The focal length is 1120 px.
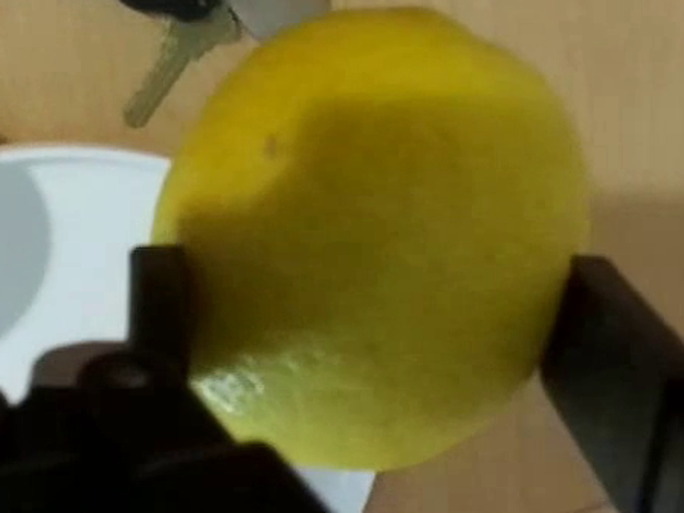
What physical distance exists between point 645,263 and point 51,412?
0.383 m

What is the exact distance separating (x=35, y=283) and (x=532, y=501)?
259mm

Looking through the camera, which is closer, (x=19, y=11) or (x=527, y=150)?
(x=527, y=150)

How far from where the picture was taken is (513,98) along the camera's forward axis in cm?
15.8

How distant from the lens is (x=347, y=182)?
149 mm

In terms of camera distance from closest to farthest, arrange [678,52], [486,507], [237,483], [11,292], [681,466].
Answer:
[237,483], [681,466], [11,292], [678,52], [486,507]

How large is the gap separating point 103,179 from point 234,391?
0.217m

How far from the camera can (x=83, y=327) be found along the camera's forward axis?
0.390m

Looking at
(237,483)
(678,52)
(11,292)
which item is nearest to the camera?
(237,483)

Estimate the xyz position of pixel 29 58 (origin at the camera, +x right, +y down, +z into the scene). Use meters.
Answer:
(-0.098, -0.062, 0.341)

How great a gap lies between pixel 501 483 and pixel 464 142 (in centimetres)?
38.1

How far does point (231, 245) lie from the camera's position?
152 millimetres

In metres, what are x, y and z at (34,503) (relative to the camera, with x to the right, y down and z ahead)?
(-0.031, 0.025, 0.112)

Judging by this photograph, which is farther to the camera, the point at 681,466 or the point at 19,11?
the point at 19,11

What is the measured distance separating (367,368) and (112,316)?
0.254 meters

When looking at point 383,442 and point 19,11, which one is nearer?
point 383,442

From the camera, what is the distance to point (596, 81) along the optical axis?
421mm

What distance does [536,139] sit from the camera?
0.519 ft

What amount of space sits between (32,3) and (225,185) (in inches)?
8.17

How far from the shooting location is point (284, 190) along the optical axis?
0.150 meters

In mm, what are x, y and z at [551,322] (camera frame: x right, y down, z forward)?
(29, 9, 168)

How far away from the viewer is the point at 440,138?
0.495ft

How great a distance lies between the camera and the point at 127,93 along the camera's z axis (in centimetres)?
35.9
